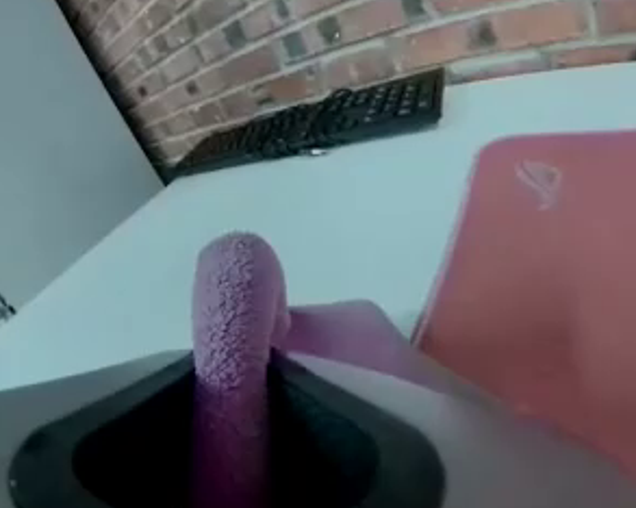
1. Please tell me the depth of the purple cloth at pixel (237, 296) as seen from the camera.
100 millimetres.
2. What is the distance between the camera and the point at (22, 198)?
Around 500 millimetres.
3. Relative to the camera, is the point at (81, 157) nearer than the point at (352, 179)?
no
